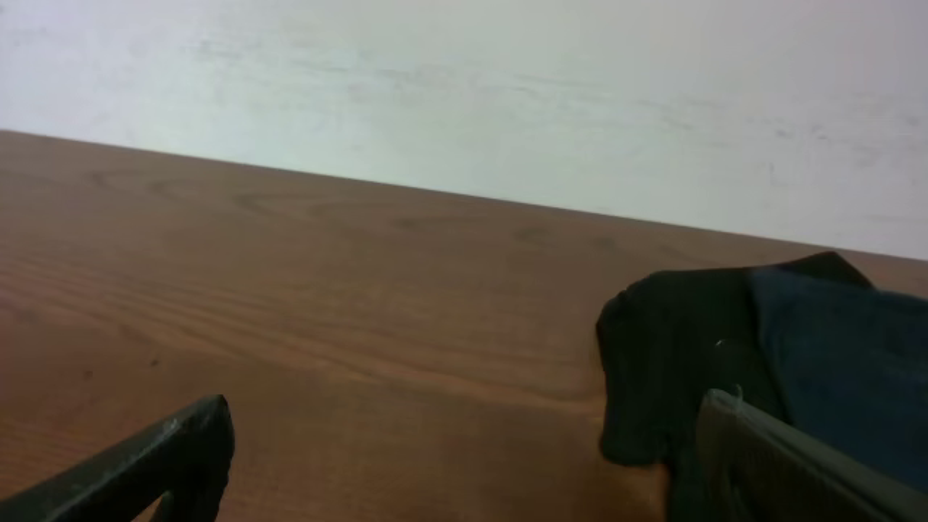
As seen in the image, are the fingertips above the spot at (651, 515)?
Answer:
Yes.
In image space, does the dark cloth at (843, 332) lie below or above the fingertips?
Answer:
The dark cloth at (843, 332) appears above the fingertips in the frame.
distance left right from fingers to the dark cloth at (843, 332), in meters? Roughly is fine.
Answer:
Approximately 0.26 m to the right.
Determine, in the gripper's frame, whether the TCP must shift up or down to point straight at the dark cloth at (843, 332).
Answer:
Move down.
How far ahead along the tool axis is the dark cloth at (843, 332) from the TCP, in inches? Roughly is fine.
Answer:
It's 8 in.
